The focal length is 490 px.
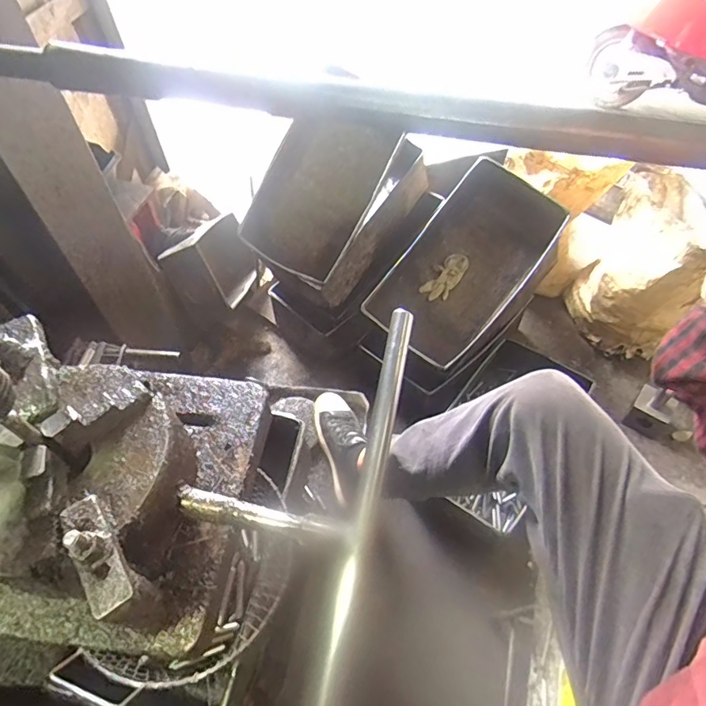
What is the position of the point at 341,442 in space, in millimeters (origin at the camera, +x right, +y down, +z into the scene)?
(-23, 177, 962)

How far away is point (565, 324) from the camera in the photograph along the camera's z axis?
1901 millimetres

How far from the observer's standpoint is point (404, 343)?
47.0 centimetres

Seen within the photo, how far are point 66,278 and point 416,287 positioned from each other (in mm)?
1006

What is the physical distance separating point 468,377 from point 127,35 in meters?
1.72

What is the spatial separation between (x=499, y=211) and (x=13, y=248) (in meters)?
1.43

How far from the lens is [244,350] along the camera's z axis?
1.85 meters

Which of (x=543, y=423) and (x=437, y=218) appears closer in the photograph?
(x=543, y=423)

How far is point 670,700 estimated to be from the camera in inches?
14.30

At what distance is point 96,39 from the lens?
1.76m

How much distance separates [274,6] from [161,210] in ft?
3.02

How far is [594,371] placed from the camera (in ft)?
5.90

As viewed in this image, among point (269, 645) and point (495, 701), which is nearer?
point (269, 645)

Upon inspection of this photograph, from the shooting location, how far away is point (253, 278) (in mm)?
1948

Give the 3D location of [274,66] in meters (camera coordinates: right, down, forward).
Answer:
(-0.240, -0.874, 1.483)

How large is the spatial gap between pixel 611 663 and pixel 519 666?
702 mm

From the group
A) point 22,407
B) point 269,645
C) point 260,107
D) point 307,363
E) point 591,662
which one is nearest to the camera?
point 22,407

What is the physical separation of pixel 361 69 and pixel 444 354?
2.787 feet

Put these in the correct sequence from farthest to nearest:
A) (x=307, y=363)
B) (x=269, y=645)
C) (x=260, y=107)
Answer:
(x=307, y=363) > (x=260, y=107) > (x=269, y=645)

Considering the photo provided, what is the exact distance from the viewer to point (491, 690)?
46.06 inches

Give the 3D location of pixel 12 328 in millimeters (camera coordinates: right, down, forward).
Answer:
(-345, -24, 494)

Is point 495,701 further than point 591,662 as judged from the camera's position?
Yes

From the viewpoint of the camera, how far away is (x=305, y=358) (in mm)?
1855
